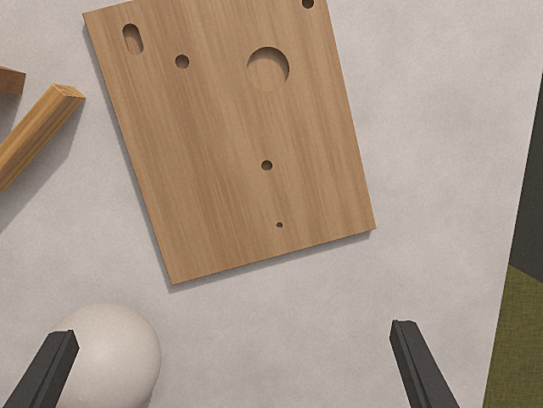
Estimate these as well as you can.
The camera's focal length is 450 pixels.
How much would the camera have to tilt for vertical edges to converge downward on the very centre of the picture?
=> 12°
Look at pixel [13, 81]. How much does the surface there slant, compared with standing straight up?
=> 0°
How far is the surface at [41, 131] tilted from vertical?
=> 1°
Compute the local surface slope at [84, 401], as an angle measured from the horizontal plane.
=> 7°
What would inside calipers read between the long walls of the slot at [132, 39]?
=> 1 cm
